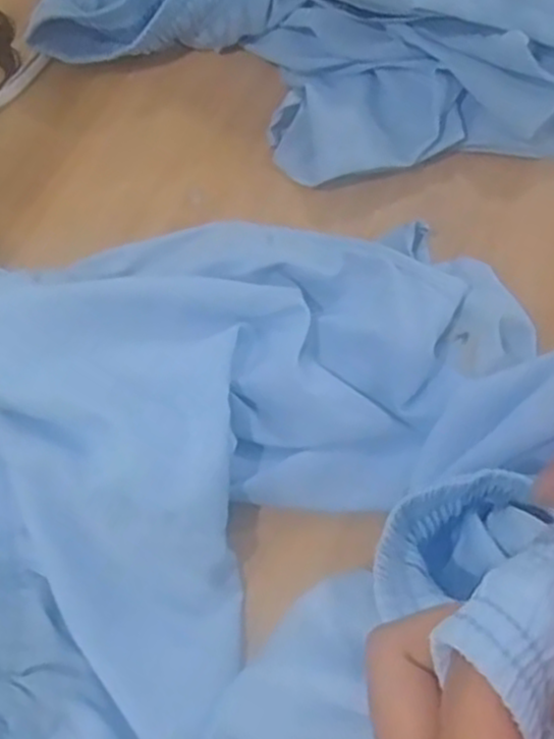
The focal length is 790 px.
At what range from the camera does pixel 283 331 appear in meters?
0.463

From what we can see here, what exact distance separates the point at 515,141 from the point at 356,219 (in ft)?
0.373

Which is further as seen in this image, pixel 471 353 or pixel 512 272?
pixel 512 272

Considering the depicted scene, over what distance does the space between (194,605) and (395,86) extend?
0.337 meters

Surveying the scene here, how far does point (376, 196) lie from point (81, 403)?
222mm

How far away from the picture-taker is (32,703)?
41.8 centimetres

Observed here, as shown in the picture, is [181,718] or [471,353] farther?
[471,353]

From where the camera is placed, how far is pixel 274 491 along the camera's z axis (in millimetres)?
449

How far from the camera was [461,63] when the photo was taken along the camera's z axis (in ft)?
1.576

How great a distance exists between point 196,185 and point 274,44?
0.372 ft

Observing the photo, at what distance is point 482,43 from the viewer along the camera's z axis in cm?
47.2

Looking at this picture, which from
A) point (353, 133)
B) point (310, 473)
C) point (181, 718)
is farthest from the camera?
point (353, 133)

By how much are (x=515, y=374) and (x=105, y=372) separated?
22.4 cm

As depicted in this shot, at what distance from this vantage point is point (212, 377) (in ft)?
1.469

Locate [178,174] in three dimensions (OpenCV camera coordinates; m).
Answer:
(-0.066, -0.131, 0.519)

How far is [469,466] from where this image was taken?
405 mm

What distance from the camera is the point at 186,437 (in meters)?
0.429

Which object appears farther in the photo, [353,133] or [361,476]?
[353,133]

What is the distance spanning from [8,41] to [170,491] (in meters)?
0.354

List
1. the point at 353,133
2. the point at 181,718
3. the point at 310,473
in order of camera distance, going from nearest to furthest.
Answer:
1. the point at 181,718
2. the point at 310,473
3. the point at 353,133

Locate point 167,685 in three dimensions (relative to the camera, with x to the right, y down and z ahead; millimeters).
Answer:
(-53, 151, 415)

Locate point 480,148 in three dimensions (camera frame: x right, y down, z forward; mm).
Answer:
(132, -144, 498)

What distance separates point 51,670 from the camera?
0.424 meters
